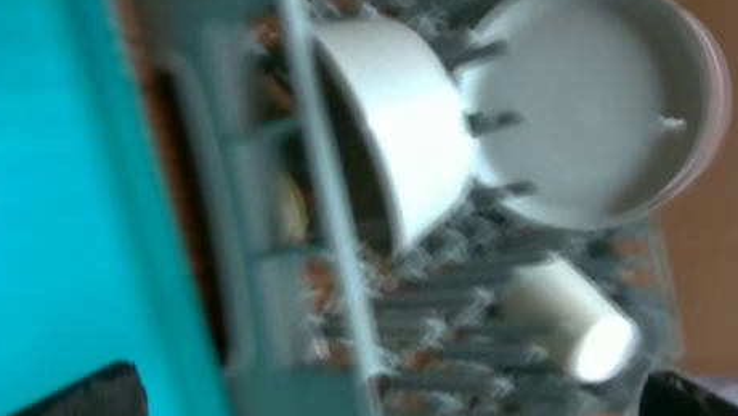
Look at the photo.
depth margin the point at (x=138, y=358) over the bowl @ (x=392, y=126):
1.5 in.
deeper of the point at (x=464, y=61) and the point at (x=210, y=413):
The point at (x=464, y=61).
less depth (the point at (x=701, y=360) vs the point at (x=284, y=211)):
The point at (x=284, y=211).
